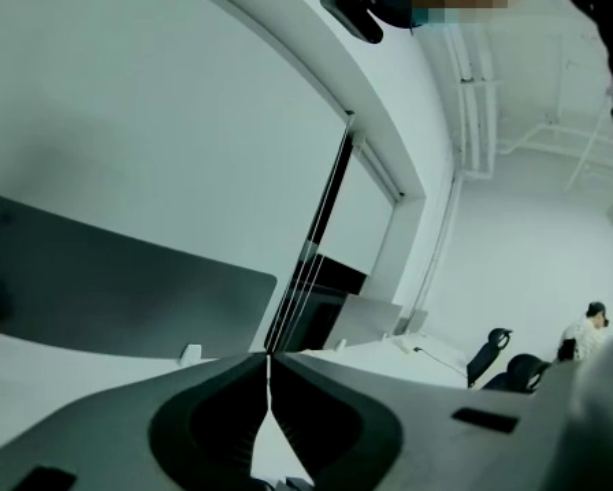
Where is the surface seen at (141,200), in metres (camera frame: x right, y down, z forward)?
(-0.379, -0.110, 0.378)

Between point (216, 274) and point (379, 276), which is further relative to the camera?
point (379, 276)

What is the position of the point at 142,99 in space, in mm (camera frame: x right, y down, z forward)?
(-357, -347, 319)

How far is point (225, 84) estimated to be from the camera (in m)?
0.449

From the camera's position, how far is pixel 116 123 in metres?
0.294

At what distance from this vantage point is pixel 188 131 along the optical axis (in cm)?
41.8

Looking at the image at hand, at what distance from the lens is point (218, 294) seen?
384 millimetres

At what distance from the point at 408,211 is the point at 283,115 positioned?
1.153m

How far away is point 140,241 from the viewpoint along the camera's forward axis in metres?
0.258

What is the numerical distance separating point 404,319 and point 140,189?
1.965 m

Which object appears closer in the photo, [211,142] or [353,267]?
[211,142]

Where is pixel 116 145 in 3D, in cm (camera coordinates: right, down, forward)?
(-40.6, -22.9, 30.8)

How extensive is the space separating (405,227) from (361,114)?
0.850m

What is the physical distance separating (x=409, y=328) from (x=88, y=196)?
215.9cm

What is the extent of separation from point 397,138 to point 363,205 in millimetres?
397

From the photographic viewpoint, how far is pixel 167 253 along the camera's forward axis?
295mm

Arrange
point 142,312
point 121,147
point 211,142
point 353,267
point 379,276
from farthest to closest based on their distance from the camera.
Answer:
1. point 379,276
2. point 353,267
3. point 211,142
4. point 121,147
5. point 142,312

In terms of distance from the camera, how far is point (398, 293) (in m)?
1.389

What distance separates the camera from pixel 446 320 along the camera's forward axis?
2.094m

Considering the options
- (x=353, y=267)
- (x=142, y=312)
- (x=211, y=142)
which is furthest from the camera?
(x=353, y=267)

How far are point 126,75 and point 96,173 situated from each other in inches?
9.51

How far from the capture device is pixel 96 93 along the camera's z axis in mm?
239

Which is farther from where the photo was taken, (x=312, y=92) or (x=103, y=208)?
(x=312, y=92)
